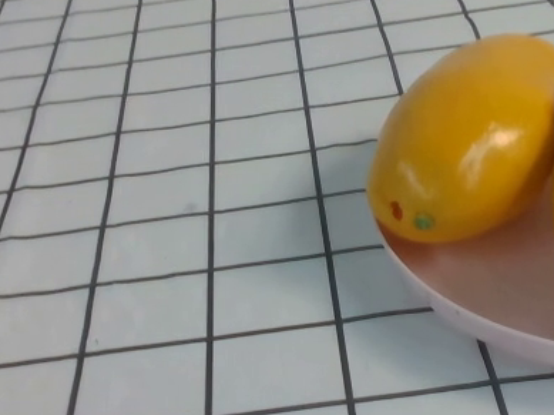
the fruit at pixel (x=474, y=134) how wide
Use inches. Maybe 2.4 in.
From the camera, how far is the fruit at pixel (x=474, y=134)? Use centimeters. Close to 29.9 cm.
